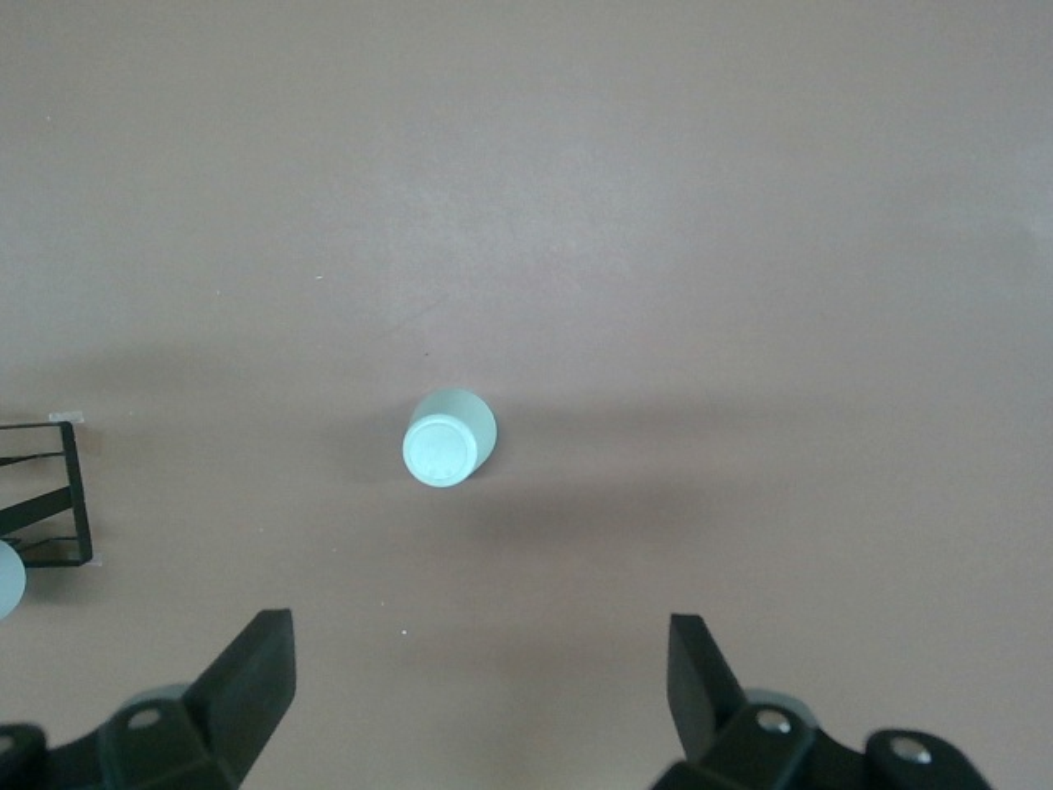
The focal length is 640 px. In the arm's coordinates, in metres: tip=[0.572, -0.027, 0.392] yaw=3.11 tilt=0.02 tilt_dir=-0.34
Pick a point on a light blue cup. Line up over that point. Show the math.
Light blue cup: at (451, 436)
Spot straight below the gripper: (524, 416)
Gap right in the image ≈ -0.051 m
Gap up in the image ≈ -0.003 m
Image right, in the arm's axes = (cos(yaw), sin(yaw)) = (cos(3.11), sin(3.11)) = (-1.000, 0.032)
Image up, in the arm's axes = (-sin(yaw), cos(yaw)) = (-0.032, -1.000)
Move = gap right * image right + gap up * image up = -0.051 * (-1.000, 0.032) + (-0.003) * (-0.032, -1.000) = (0.051, 0.001) m
Target = tip + move = (0.572, -0.027) + (0.051, 0.001) = (0.623, -0.026) m
Distance to move = sqrt(0.051^2 + 0.001^2) = 0.051 m
Lined up already (within 0.02 m)? 0.051 >= 0.02, so no
